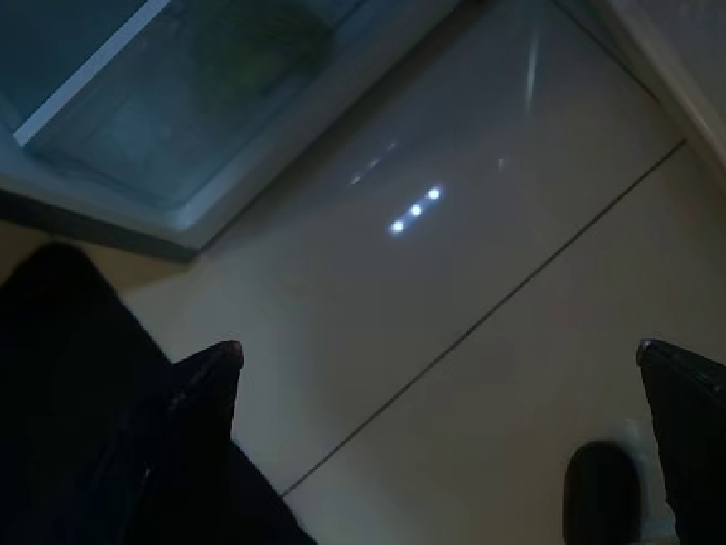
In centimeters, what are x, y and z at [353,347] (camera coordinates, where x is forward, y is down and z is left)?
(69.1, 7.7, 0.9)

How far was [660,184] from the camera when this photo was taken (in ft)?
2.075

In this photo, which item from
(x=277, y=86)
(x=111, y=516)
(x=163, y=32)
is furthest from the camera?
(x=277, y=86)

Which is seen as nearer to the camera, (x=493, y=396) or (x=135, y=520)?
(x=135, y=520)

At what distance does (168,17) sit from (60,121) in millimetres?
97

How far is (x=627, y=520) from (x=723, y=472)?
588 millimetres

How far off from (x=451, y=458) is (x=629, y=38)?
437 millimetres

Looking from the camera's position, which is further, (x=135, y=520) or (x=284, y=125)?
(x=284, y=125)

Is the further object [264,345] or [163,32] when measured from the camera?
[264,345]

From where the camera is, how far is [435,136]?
67.8 centimetres

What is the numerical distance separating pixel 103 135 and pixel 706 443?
1.563 ft

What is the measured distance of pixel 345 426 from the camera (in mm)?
685

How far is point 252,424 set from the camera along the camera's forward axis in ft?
2.291

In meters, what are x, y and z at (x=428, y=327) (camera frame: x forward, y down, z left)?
(0.680, 0.056, -0.067)

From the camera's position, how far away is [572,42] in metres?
0.651

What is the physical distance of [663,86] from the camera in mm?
598

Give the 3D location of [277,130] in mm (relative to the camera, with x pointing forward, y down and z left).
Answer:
(654, -136, 81)

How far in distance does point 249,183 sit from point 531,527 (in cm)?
43.8

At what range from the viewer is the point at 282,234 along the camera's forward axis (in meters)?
0.702

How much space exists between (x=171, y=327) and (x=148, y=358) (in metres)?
0.041

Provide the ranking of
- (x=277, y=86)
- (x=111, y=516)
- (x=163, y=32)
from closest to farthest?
(x=111, y=516) < (x=163, y=32) < (x=277, y=86)

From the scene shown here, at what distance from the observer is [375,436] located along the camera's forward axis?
67.8 centimetres

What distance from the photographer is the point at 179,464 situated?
0.081 m
